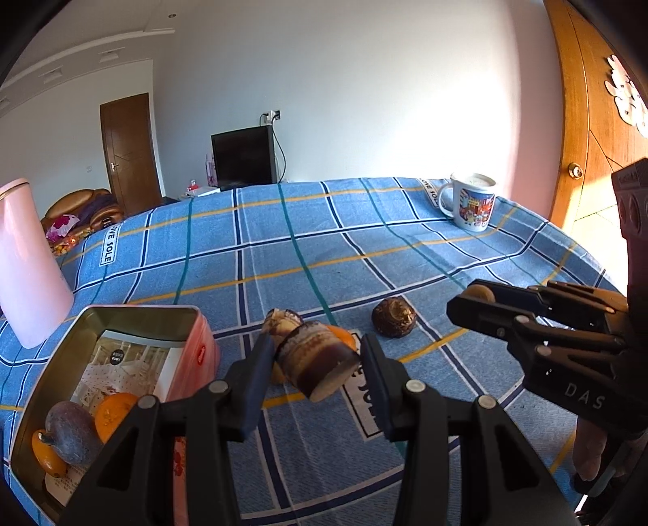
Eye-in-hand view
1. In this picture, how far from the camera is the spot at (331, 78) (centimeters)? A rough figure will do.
Approx. 108 centimeters
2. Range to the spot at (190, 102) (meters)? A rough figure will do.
Approx. 2.02 meters
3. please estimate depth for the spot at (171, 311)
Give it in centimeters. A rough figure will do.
Approx. 17 centimeters
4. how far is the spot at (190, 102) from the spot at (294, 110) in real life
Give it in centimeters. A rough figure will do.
Approx. 169 centimeters
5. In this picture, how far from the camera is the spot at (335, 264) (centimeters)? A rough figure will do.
Approx. 30 centimeters
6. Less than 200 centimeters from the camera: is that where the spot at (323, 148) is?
Yes
